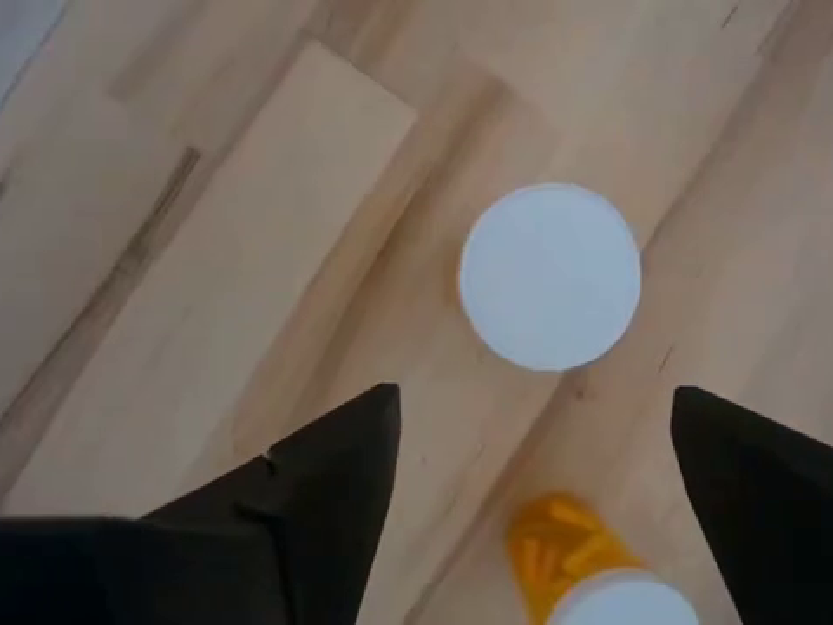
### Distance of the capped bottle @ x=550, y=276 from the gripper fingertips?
37 mm

